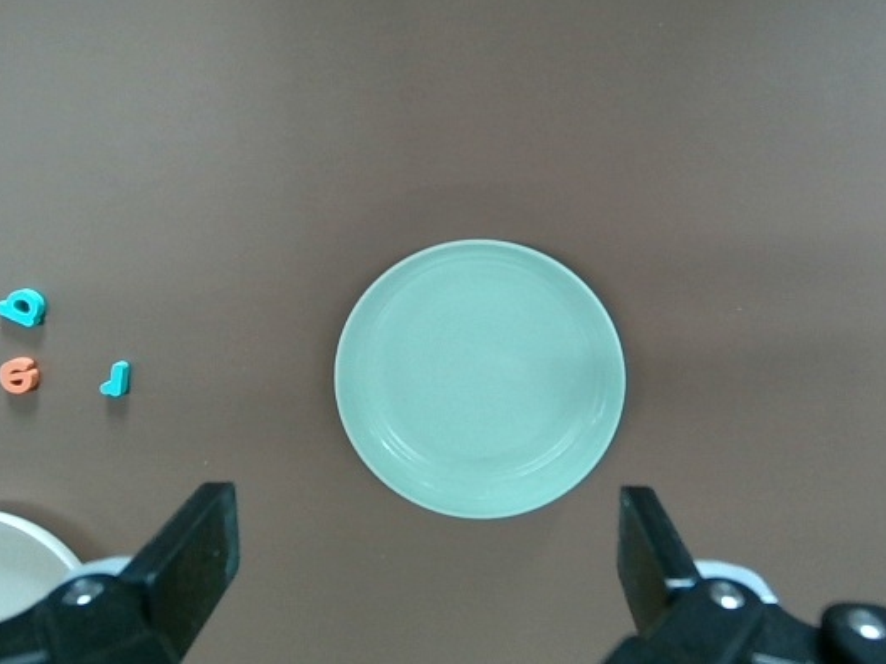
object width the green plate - 19.8 cm
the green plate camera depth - 46.3 cm
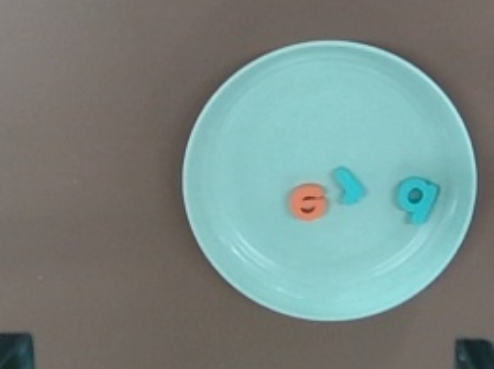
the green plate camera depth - 49.9 cm
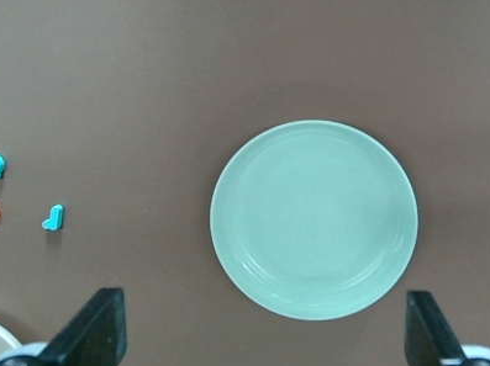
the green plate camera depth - 47.6 cm
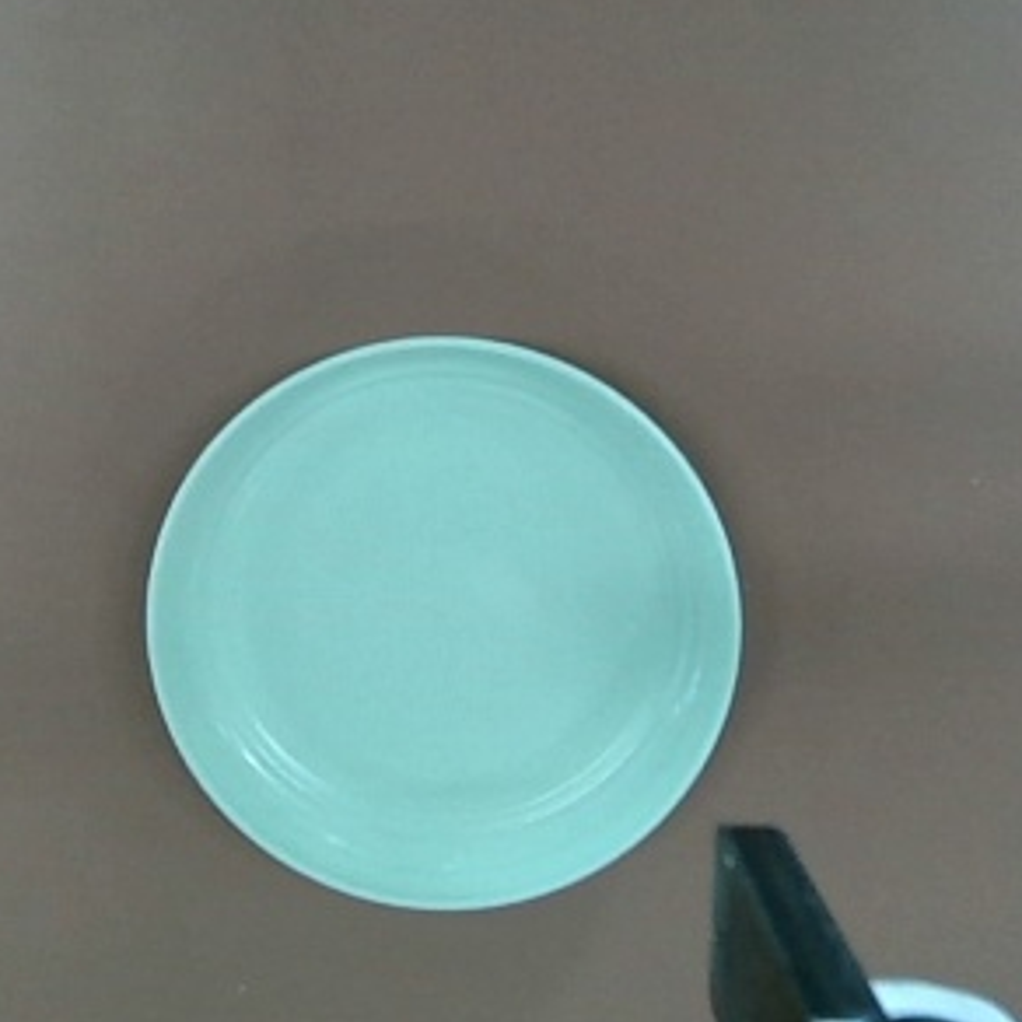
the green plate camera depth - 47.3 cm
